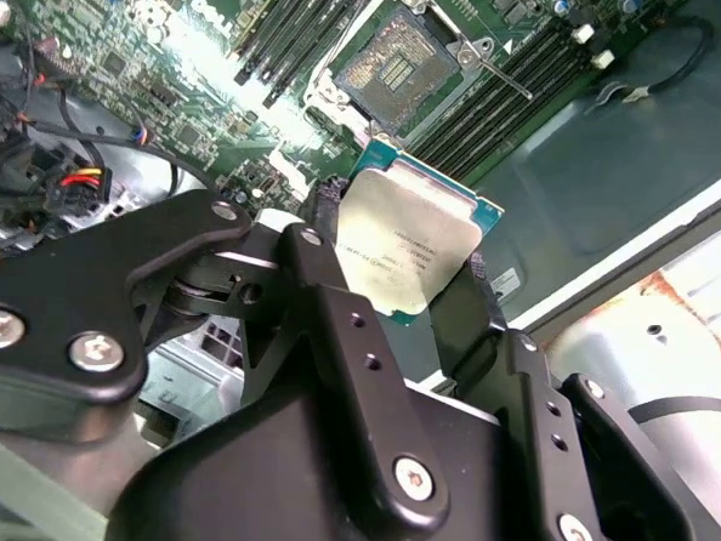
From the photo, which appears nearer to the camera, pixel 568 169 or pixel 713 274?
pixel 568 169

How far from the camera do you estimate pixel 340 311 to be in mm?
86

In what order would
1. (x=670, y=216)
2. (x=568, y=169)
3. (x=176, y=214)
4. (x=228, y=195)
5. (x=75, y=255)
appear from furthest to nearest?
(x=228, y=195), (x=568, y=169), (x=670, y=216), (x=176, y=214), (x=75, y=255)

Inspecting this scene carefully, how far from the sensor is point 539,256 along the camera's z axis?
0.779ft

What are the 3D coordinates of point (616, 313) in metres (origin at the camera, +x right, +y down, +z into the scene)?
(0.211, 0.036, 0.396)

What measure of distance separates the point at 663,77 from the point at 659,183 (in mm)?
80

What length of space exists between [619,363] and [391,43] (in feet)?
0.953

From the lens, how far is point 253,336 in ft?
0.362

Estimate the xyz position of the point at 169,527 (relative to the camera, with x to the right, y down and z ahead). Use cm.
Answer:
(-2.0, 2.7, 5.0)

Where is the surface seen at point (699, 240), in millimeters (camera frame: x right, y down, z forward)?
(128, -11, 181)

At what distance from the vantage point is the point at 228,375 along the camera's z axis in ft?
1.089

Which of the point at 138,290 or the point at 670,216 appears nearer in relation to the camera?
the point at 138,290

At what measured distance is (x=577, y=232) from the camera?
0.227 m

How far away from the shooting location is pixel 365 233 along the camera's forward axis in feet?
0.470

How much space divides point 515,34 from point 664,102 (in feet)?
0.299

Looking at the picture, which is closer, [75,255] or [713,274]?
[75,255]

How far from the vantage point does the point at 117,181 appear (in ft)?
1.154

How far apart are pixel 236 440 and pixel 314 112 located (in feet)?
0.899

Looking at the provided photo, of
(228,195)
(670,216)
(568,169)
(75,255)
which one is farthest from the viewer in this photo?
(228,195)

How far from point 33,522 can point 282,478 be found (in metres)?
0.031

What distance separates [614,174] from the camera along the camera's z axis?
23.3 cm

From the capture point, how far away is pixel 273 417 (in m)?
0.069

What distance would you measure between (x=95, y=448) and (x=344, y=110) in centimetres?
27.0
